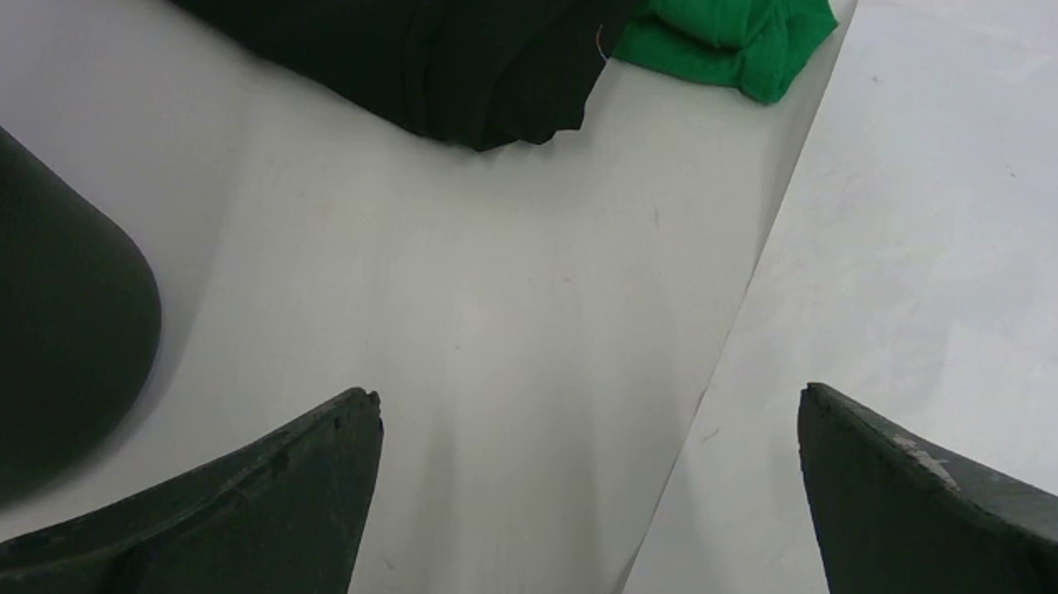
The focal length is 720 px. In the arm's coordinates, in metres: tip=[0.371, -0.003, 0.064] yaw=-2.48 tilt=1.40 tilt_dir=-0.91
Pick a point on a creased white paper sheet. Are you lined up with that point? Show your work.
Creased white paper sheet: at (1023, 277)
Where the gripper would land if lowered vertically: (587, 476)
Error right in the image ≈ 0.140 m
Error up in the image ≈ 0.064 m
Image right, in the arm's axes = (cos(yaw), sin(yaw)) = (cos(-2.48), sin(-2.48)) = (-0.789, -0.614)
Image up, in the arm's axes = (-sin(yaw), cos(yaw)) = (0.614, -0.789)
Move = error right * image right + error up * image up = 0.140 * (-0.789, -0.614) + 0.064 * (0.614, -0.789) = (-0.071, -0.136) m
Target = tip + move = (0.371, -0.003) + (-0.071, -0.136) = (0.300, -0.139) m
Length of the move = sqrt((-0.071)^2 + (-0.136)^2) = 0.153 m
Lined up (within 0.02 m)? 0.153 >= 0.02, so no
